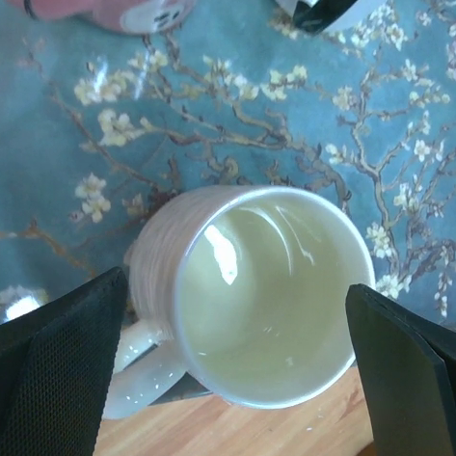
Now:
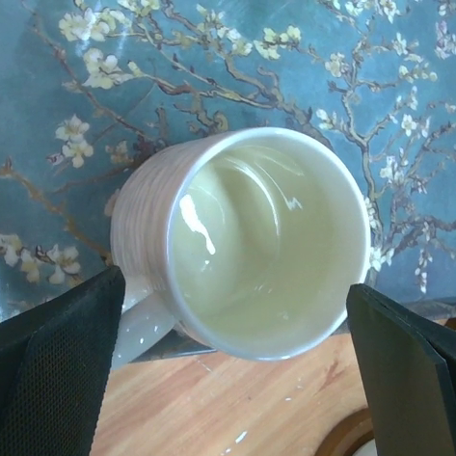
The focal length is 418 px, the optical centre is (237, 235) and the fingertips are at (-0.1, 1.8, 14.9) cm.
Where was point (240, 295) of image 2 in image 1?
[248, 339]
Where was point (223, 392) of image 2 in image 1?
[244, 425]
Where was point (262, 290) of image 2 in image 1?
[271, 333]
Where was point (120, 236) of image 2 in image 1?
[137, 285]
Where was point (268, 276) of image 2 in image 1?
[276, 318]
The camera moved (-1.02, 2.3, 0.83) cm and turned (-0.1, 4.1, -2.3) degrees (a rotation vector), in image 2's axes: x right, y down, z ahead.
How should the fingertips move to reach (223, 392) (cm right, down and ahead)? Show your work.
Same point in image 1: (244, 425)
Lens distortion: small
Without the rotation = (244, 425) rotated by (0.1, -4.1, 2.3) degrees = (206, 424)
Parallax in y = 424 − 392 = 32 px
Pixels from centre = 424 − 235 = 189 px
Depth = (focal length × move down − pixels from centre × move ahead) / parallax = (418 × 2.3 − 189 × 0.83) / 32 = (961.4 − 156.87) / 32 = 804.53 / 32 = 25.1 cm
Right of the camera = (x − centre x) × depth / focal length = (223 − 237) × 25.1 / 418 = -0.8 cm
Down from the camera = (y − centre y) × depth / focal length = (392 − 235) × 25.1 / 418 = 9.4 cm
From the fingertips = (right, down, depth) − fingertips = (-0.8, 9.4, 25.1) − (-0.1, 1.8, 14.9) = (-0.7, 7.6, 10.2) cm
Between the fingers? no
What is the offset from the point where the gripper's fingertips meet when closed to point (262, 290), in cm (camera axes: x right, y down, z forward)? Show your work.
Same point in image 1: (271, 333)
Lens distortion: small
Without the rotation = (271, 333) rotated by (0.1, -4.1, 2.3) degrees = (237, 333)
Parallax in y = 333 − 290 = 43 px
Pixels from centre = 333 − 235 = 98 px
Depth = (focal length × move down − pixels from centre × move ahead) / parallax = (418 × 2.3 − 98 × 0.83) / 43 = (961.4 − 81.34) / 43 = 880.06 / 43 = 20.5 cm
Right of the camera = (x − centre x) × depth / focal length = (262 − 237) × 20.5 / 418 = 1.2 cm
Down from the camera = (y − centre y) × depth / focal length = (290 − 235) × 20.5 / 418 = 2.7 cm
From the fingertips = (right, down, depth) − fingertips = (1.2, 2.7, 20.5) − (-0.1, 1.8, 14.9) = (1.3, 0.9, 5.6) cm
Between the fingers? no
